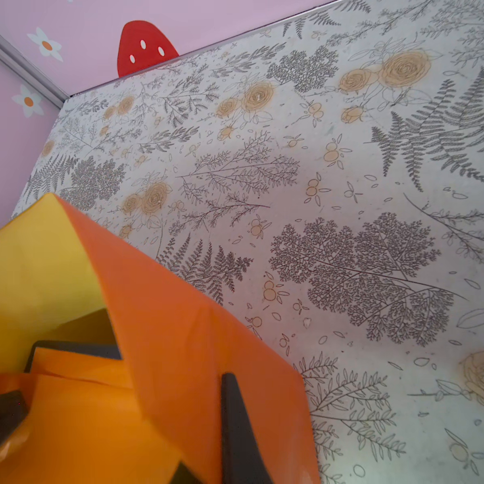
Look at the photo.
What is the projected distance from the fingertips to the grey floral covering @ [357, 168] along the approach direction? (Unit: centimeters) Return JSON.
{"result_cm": 17.9}

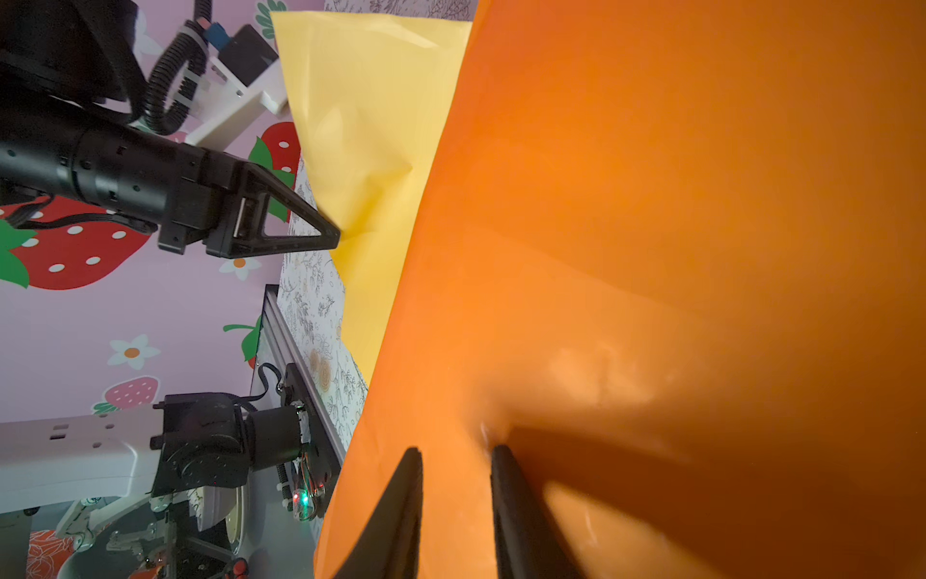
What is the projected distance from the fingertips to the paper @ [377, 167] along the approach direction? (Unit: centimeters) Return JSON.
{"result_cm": 16.0}

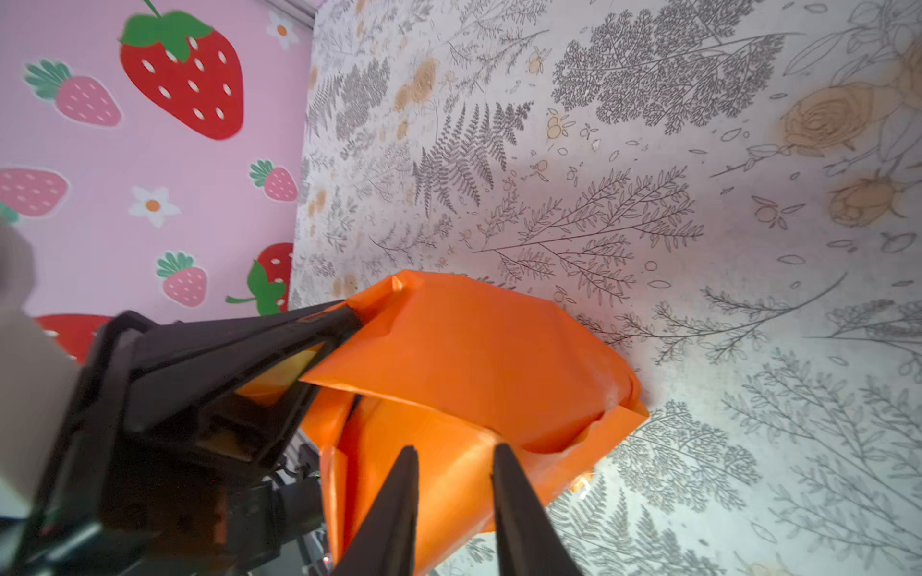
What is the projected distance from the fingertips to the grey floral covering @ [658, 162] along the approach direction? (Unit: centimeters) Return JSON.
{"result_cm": 14.8}

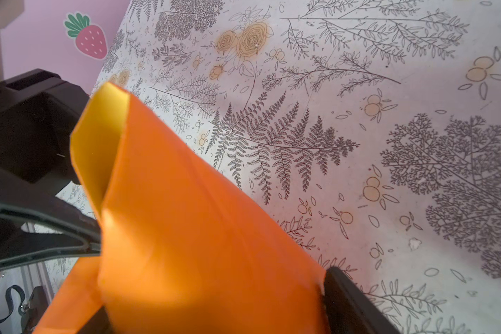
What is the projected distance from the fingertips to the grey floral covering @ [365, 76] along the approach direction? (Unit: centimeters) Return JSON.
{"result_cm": 13.6}

